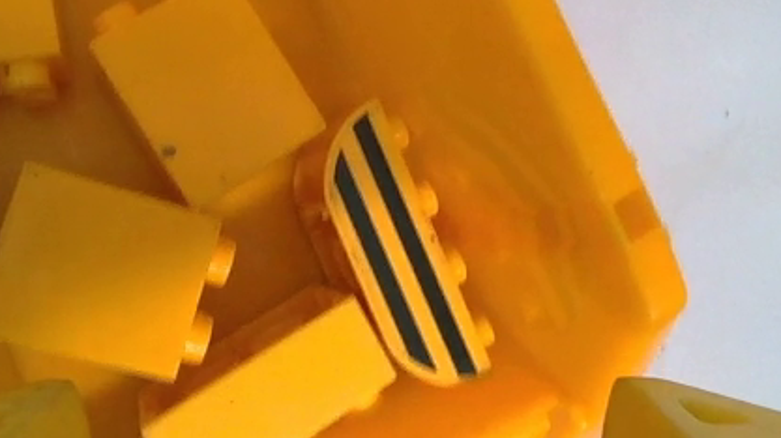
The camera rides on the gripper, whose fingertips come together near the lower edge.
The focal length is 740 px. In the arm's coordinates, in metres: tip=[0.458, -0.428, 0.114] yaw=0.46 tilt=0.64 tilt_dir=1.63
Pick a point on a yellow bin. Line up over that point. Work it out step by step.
Yellow bin: pixel (519, 72)
Spot straight below the gripper: (271, 361)
Gap right in the image ≈ 0.034 m
Gap up in the image ≈ 0.050 m
Image right, in the arm's axes = (cos(yaw), sin(yaw)) = (cos(0.46), sin(0.46)) = (0.896, 0.444)
Image up, in the arm's axes = (-sin(yaw), cos(yaw)) = (-0.444, 0.896)
Move = gap right × image right + gap up × image up = 0.034 × (0.896, 0.444) + 0.050 × (-0.444, 0.896) = (0.008, 0.060) m
Target = tip + move = (0.458, -0.428) + (0.008, 0.060) = (0.466, -0.368) m
Distance to move = √(0.008² + 0.060²) = 0.061 m
Lined up already (within 0.02 m)? 0.061 ≥ 0.02, so no
